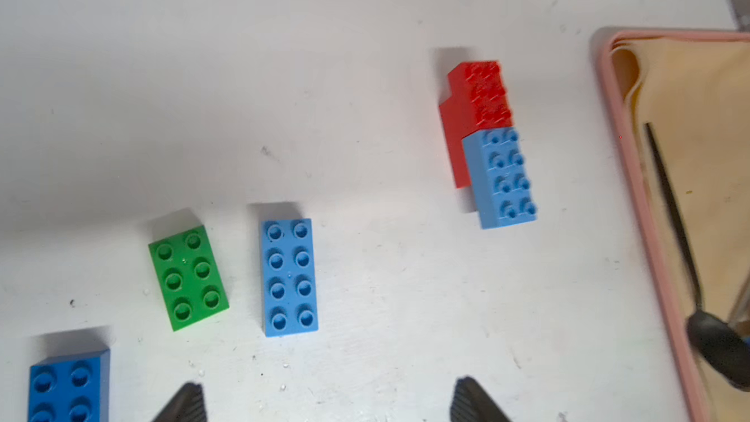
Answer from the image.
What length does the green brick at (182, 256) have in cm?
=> 4.7 cm
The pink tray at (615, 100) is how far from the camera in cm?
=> 34.0 cm
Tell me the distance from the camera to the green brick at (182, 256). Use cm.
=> 21.6 cm
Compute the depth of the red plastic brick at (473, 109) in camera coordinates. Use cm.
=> 26.4 cm
